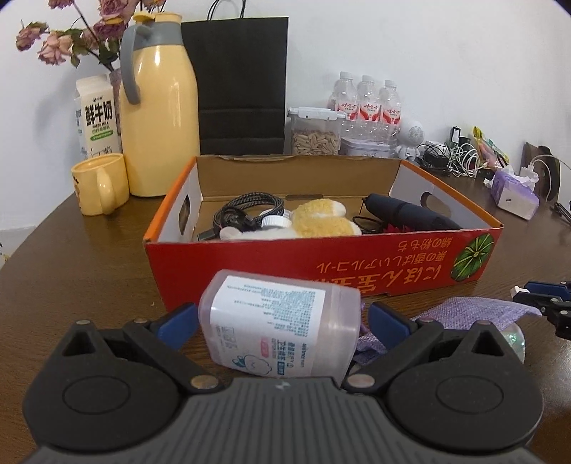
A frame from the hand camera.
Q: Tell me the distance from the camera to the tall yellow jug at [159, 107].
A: 13.3 in
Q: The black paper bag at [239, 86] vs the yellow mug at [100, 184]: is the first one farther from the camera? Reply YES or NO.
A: YES
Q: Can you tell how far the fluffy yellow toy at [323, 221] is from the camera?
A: 8.6 in
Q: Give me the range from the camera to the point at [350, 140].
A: 22.3 in
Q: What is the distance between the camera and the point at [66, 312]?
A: 7.2 in
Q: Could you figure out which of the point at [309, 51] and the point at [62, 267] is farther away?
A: the point at [309, 51]
